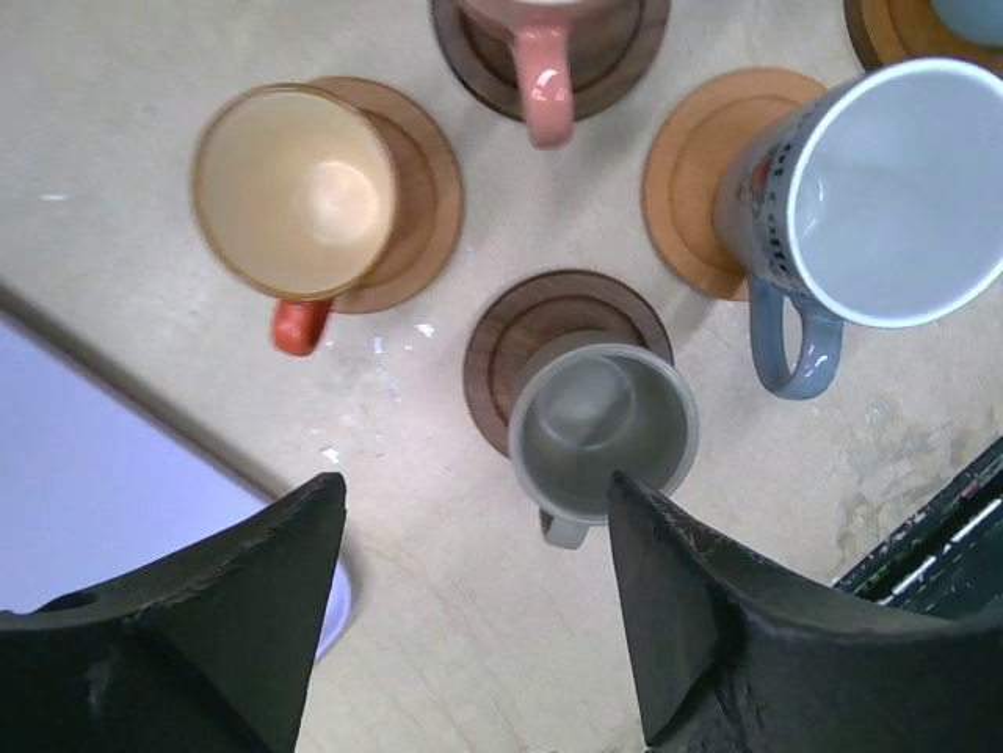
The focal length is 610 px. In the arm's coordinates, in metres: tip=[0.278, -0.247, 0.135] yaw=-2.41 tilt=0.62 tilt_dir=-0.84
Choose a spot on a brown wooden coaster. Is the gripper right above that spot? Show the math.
Brown wooden coaster: at (715, 121)
Going straight down, the gripper lands at: (486, 383)
Error right in the image ~ 0.091 m
Error up in the image ~ 0.105 m
Image right, in the arm's axes = (cos(yaw), sin(yaw)) = (cos(-2.41), sin(-2.41)) = (-0.744, -0.668)
Image up, in the arm's axes = (-sin(yaw), cos(yaw)) = (0.668, -0.744)
Move = error right * image right + error up * image up = 0.091 * (-0.744, -0.668) + 0.105 * (0.668, -0.744) = (0.002, -0.139) m
New position = tip + move = (0.278, -0.247) + (0.002, -0.139) = (0.280, -0.386) m
Length of the move = sqrt(0.002**2 + (-0.139)**2) = 0.139 m
Lined up (within 0.02 m)? 0.139 >= 0.02, so no
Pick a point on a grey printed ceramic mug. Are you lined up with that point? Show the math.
Grey printed ceramic mug: at (858, 212)
Going straight down, the gripper lands at: (486, 383)
Error right in the image ~ 0.134 m
Error up in the image ~ 0.070 m
Image right, in the arm's axes = (cos(yaw), sin(yaw)) = (cos(-2.41), sin(-2.41)) = (-0.744, -0.668)
Image up, in the arm's axes = (-sin(yaw), cos(yaw)) = (0.668, -0.744)
Move = error right * image right + error up * image up = 0.134 * (-0.744, -0.668) + 0.070 * (0.668, -0.744) = (-0.053, -0.142) m
New position = tip + move = (0.278, -0.247) + (-0.053, -0.142) = (0.225, -0.389) m
Length of the move = sqrt((-0.053)**2 + (-0.142)**2) = 0.152 m
Lined up (within 0.02 m)? 0.152 >= 0.02, so no
